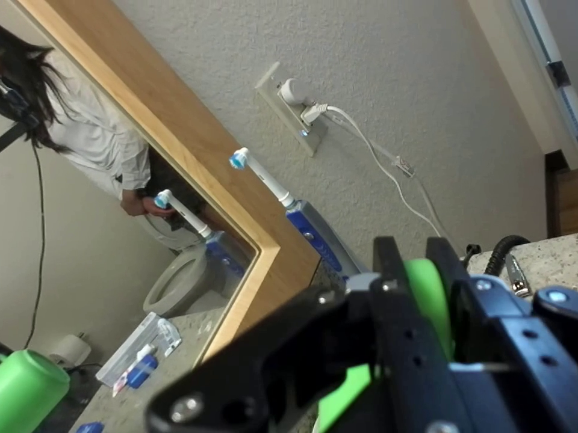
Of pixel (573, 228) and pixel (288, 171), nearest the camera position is pixel (288, 171).
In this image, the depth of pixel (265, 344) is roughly 10.2 cm.
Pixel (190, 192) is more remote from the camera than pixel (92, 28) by 9.8 cm.
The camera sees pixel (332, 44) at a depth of 69.3 cm.
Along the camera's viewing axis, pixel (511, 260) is 42.6 cm out.
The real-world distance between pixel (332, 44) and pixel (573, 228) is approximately 135.5 cm.
